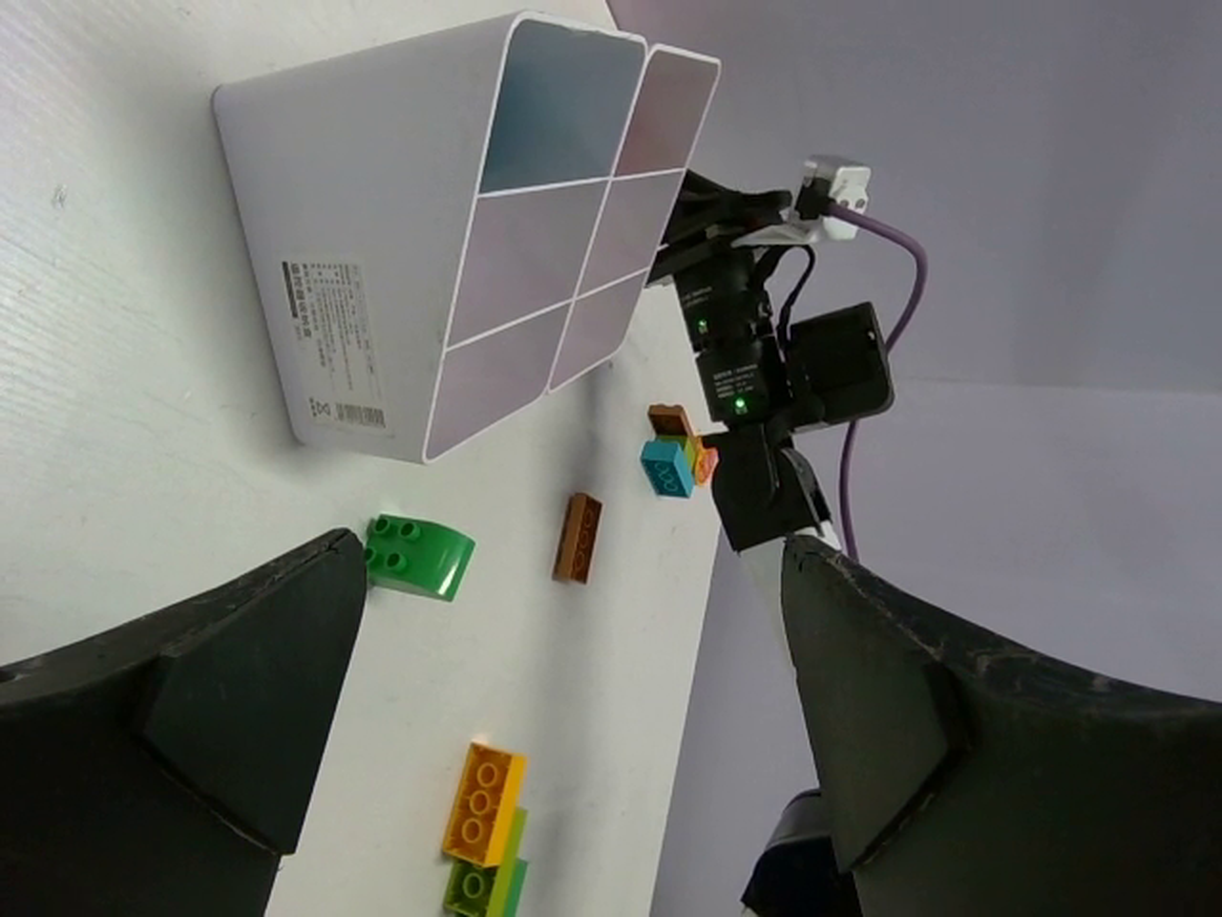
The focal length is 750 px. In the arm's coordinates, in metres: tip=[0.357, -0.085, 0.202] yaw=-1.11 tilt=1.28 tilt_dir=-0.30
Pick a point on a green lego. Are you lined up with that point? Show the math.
Green lego: pixel (413, 554)
Going straight down, the gripper lands at: (15, 491)
Error right in the picture ≈ 0.149 m
Error up in the picture ≈ -0.049 m
Picture right, in the arm's axes = (cos(yaw), sin(yaw)) = (cos(-1.11), sin(-1.11)) = (0.445, -0.896)
Picture up, in the arm's axes = (-sin(yaw), cos(yaw)) = (0.896, 0.445)
Move = error right × picture right + error up × picture up = 0.149 × (0.445, -0.896) + (-0.049) × (0.896, 0.445) = (0.022, -0.155) m
Target = tip + move = (0.357, -0.085) + (0.022, -0.155) = (0.379, -0.240) m
Length of the move = √(0.022² + (-0.155)²) = 0.157 m
Lined up (within 0.02 m)? 0.157 ≥ 0.02, so no
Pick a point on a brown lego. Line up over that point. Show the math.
Brown lego: pixel (575, 553)
Going straight down, the gripper lands at: (15, 491)
Error right in the picture ≈ 0.350 m
Error up in the picture ≈ -0.092 m
Picture right, in the arm's axes = (cos(yaw), sin(yaw)) = (cos(-1.11), sin(-1.11)) = (0.445, -0.896)
Picture up, in the arm's axes = (-sin(yaw), cos(yaw)) = (0.896, 0.445)
Move = error right × picture right + error up × picture up = 0.350 × (0.445, -0.896) + (-0.092) × (0.896, 0.445) = (0.073, -0.355) m
Target = tip + move = (0.357, -0.085) + (0.073, -0.355) = (0.430, -0.440) m
Length of the move = √(0.073² + (-0.355)²) = 0.362 m
Lined up before moving (within 0.02 m)? 0.362 ≥ 0.02, so no
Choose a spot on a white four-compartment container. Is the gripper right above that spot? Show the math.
White four-compartment container: pixel (455, 195)
Going straight down, the gripper lands at: (15, 491)
Error right in the picture ≈ 0.070 m
Error up in the picture ≈ 0.090 m
Picture right, in the arm's axes = (cos(yaw), sin(yaw)) = (cos(-1.11), sin(-1.11)) = (0.445, -0.896)
Picture up, in the arm's axes = (-sin(yaw), cos(yaw)) = (0.896, 0.445)
Move = error right × picture right + error up × picture up = 0.070 × (0.445, -0.896) + 0.090 × (0.896, 0.445) = (0.112, -0.023) m
Target = tip + move = (0.357, -0.085) + (0.112, -0.023) = (0.469, -0.108) m
Length of the move = √(0.112² + (-0.023)²) = 0.114 m
Lined up (within 0.02 m)? 0.114 ≥ 0.02, so no
